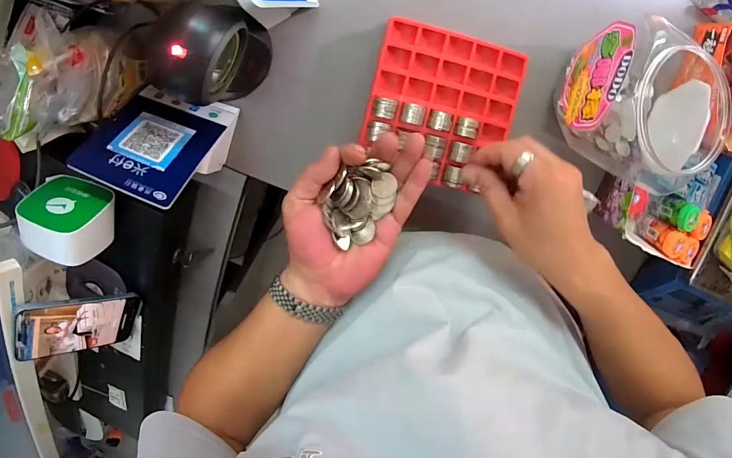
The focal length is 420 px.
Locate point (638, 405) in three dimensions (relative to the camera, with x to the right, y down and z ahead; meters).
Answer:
(0.282, 0.199, 0.344)

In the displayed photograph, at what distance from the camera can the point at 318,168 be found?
331 mm

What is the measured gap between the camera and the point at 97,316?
36.7 cm

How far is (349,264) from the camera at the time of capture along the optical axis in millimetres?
345

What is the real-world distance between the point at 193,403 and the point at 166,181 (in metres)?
0.212

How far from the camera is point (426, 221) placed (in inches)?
19.84

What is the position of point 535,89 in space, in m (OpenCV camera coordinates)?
(0.199, -0.164, 0.441)

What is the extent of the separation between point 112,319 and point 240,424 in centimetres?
17.8

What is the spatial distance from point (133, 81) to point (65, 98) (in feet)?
0.407

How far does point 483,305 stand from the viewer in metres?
0.331

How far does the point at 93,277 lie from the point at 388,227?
0.341m

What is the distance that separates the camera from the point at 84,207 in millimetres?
327

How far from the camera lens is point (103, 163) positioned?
332mm

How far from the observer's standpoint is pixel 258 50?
1.316ft

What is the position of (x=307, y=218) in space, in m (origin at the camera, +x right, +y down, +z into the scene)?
(-0.048, -0.008, 0.335)

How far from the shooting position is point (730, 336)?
0.714 m
